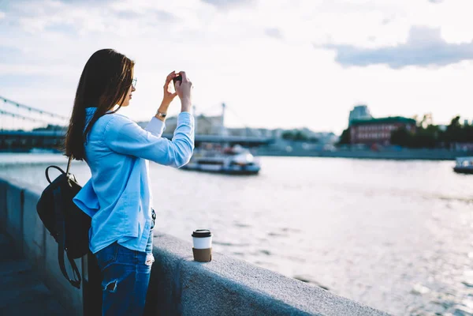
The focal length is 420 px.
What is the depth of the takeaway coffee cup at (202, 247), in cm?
191.6
